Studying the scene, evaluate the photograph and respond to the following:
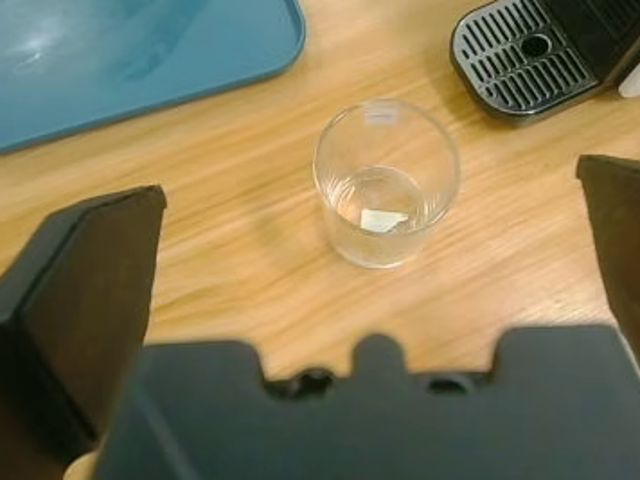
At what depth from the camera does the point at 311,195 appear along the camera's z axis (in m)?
0.34

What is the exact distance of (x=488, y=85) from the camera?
0.33 m

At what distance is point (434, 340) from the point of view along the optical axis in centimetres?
30.9

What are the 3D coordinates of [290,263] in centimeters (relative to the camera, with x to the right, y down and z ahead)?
(-1.8, 1.4, 32.5)

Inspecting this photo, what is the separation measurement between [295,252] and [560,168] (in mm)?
179

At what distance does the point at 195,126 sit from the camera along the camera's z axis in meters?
0.35

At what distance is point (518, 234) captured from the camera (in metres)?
0.32

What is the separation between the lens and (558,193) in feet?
1.08

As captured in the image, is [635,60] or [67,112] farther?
[67,112]

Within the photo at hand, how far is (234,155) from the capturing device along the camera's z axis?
0.34m

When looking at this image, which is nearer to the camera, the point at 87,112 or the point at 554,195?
the point at 554,195

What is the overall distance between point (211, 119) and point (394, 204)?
132mm

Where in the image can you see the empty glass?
[387, 182]

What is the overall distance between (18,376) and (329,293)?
245mm

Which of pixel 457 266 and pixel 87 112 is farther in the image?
pixel 87 112

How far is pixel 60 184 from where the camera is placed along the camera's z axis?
1.125 feet

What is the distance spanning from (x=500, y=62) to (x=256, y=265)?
0.20 m

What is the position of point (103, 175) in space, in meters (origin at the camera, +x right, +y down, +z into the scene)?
(-0.134, -0.041, 0.343)
